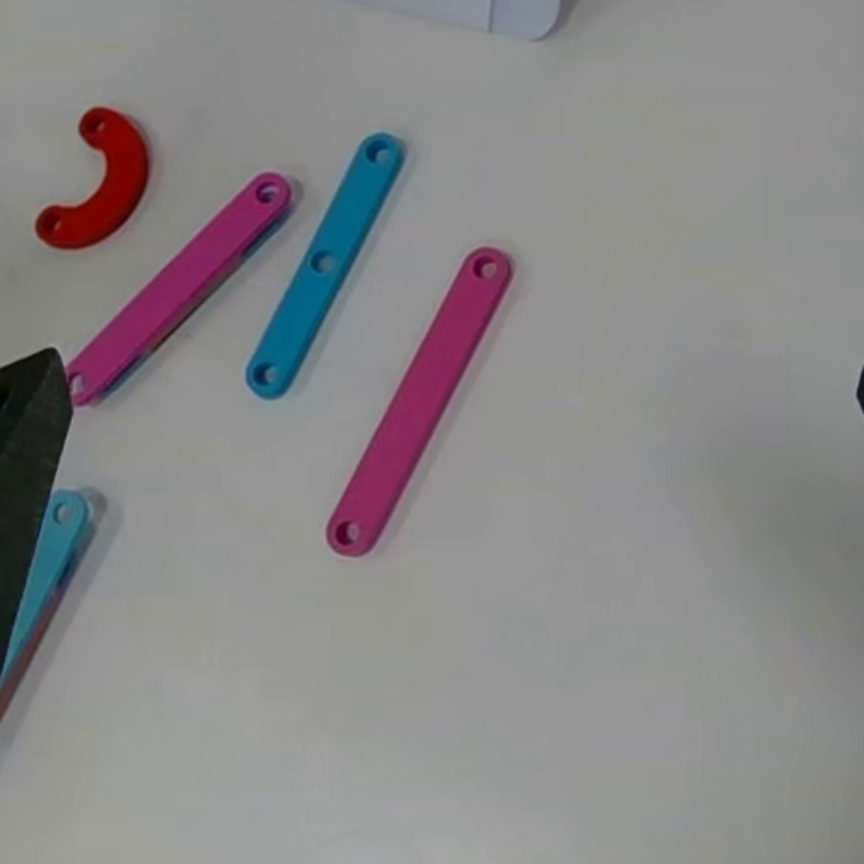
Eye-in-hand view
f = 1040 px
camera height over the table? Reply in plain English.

The camera is 36.6 cm above the table.

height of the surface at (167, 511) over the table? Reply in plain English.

The surface at (167, 511) is 0.0 cm above the table.

